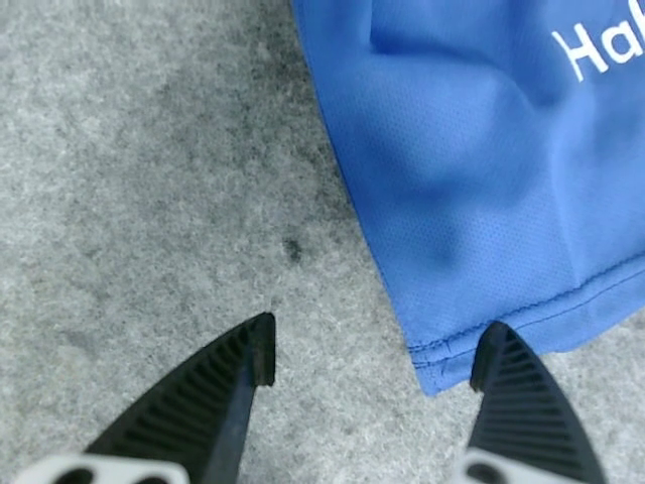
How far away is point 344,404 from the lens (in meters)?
0.158

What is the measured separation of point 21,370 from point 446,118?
6.36 inches

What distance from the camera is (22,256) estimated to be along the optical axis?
0.481ft

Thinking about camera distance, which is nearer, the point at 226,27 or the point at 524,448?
the point at 524,448

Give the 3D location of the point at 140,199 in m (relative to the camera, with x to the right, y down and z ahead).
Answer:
(-0.062, -0.014, 0.151)

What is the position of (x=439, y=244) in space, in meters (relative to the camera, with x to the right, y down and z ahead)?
(0.038, 0.001, 0.155)

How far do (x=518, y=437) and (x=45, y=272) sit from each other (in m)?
0.144

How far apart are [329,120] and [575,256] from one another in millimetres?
99

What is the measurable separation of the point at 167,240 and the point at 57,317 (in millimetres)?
42

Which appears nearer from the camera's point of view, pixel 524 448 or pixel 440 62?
pixel 524 448

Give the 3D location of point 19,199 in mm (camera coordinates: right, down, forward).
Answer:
(-100, -14, 147)

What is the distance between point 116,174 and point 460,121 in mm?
115

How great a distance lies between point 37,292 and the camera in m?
0.147

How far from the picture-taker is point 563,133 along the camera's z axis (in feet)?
0.521

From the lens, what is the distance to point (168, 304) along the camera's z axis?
0.152m

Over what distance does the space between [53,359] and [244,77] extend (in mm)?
112

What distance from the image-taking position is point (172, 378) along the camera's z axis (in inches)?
3.77

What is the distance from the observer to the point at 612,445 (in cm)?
16.9

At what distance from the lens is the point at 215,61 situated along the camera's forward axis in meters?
0.153

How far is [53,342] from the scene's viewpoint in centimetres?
14.8
